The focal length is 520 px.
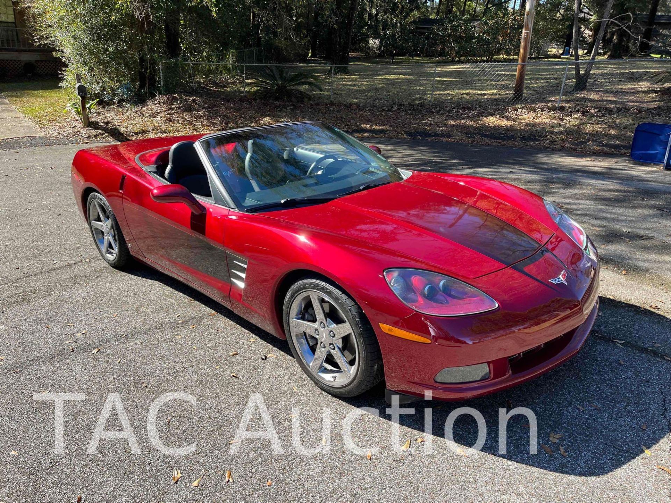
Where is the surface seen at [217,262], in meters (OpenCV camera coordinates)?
(-0.77, 0.07, 3.37)

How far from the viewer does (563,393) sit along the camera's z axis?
285 cm

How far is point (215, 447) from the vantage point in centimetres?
256

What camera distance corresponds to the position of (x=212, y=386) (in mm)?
3057

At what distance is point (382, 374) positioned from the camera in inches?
105

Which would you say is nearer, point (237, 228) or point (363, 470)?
point (363, 470)

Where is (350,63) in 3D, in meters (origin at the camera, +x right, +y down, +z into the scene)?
(0.99, -12.29, 33.72)

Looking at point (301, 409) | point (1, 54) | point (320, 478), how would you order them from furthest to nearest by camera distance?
point (1, 54) → point (301, 409) → point (320, 478)

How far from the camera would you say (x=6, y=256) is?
5.10 m

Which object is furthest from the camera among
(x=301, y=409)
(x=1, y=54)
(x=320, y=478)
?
(x=1, y=54)

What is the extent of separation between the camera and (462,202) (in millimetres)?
3395

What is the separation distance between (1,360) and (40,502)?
57.5 inches

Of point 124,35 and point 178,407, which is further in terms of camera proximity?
point 124,35

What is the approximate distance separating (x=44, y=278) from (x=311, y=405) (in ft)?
10.1

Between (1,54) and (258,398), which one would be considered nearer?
(258,398)

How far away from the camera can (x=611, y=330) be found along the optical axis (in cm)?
346

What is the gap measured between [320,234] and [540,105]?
13.6 m

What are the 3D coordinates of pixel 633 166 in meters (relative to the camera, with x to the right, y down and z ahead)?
(5.11, -1.45, 8.82)

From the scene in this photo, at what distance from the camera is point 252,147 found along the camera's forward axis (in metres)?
3.68

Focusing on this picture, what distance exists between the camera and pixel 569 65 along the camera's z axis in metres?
14.8

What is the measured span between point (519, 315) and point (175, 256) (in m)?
2.45

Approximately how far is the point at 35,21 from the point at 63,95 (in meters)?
5.87

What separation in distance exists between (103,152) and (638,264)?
4.90 metres
